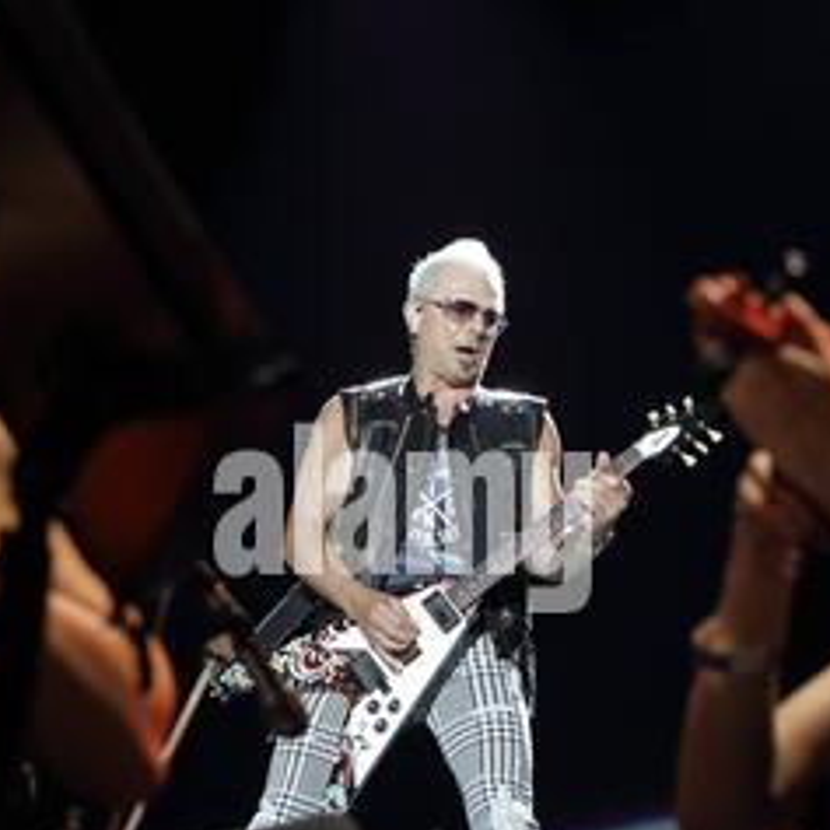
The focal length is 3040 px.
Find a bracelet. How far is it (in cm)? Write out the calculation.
Pixel: (737, 660)
Edges: (695, 653), (779, 663)
Apparent size = √((779 - 695)² + (663 - 653)²) = 85 px
Real size ≈ 7.4 cm
Depth = focal length · real size / apparent size = 3040 · 7.4 / 85 = 264.7 cm
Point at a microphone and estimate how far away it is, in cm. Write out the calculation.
Pixel: (253, 656)
Edges: (197, 562), (295, 733)
Apparent size = √((295 - 197)² + (733 - 562)²) = 197 px
Real size ≈ 17.5 cm
Depth = focal length · real size / apparent size = 3040 · 17.5 / 197 = 270.1 cm
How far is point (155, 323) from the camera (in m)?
2.244
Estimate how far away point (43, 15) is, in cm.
223.9
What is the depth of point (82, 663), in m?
2.577
